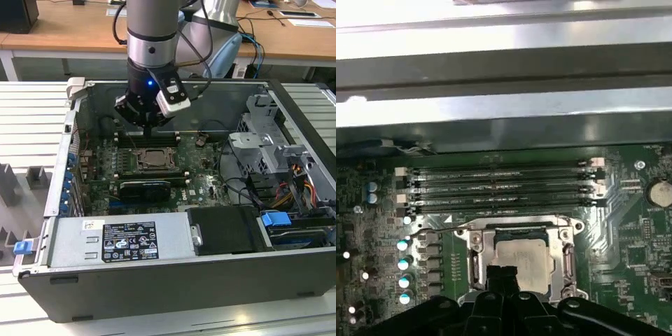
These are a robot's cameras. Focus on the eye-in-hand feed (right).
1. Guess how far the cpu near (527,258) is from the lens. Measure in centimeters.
21.3 cm.
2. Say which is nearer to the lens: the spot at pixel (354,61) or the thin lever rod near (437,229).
The spot at pixel (354,61).
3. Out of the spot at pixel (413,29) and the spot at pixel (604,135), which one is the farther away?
The spot at pixel (413,29).
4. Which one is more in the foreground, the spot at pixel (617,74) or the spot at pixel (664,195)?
The spot at pixel (617,74).
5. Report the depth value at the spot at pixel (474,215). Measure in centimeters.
22.0 cm.
